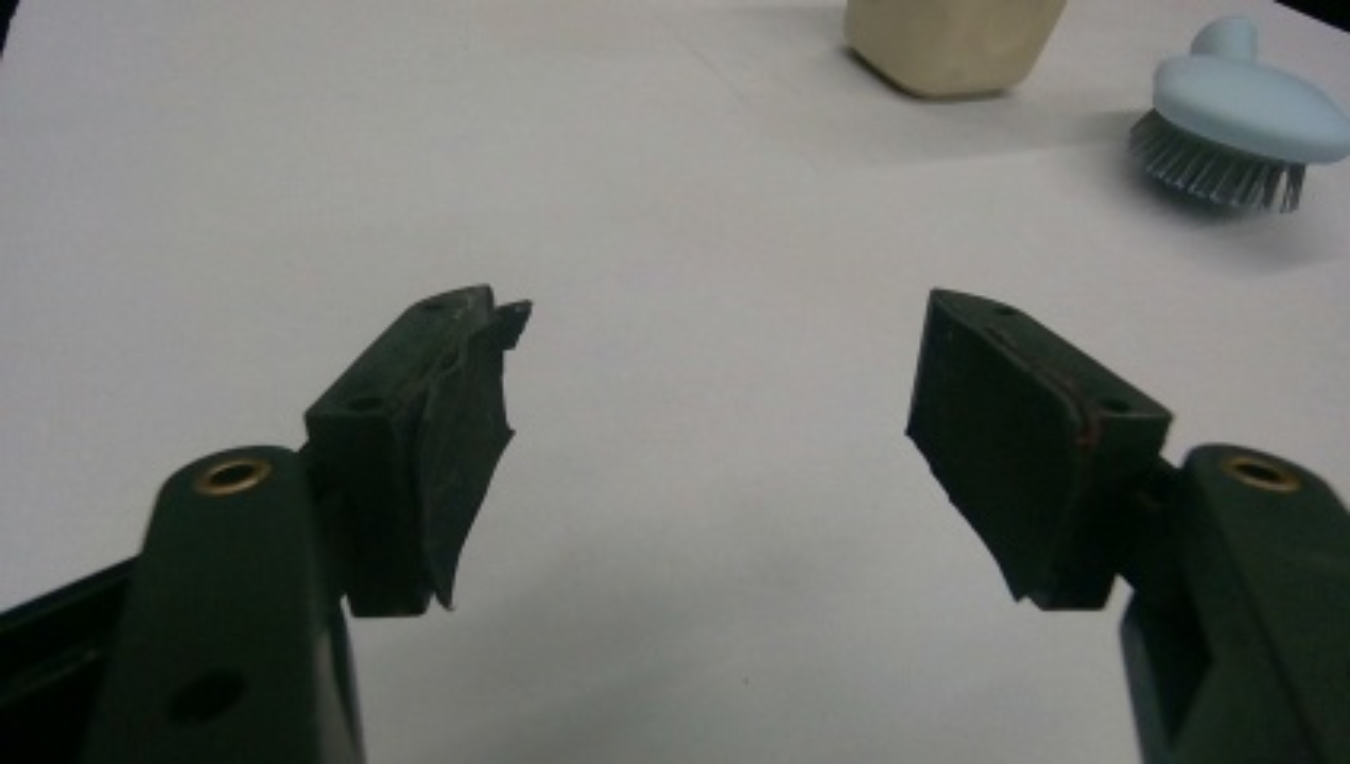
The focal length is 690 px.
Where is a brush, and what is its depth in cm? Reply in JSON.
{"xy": [1243, 122], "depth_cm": 26.2}
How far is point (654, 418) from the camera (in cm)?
17.8
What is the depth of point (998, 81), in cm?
33.8
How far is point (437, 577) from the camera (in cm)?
8.2
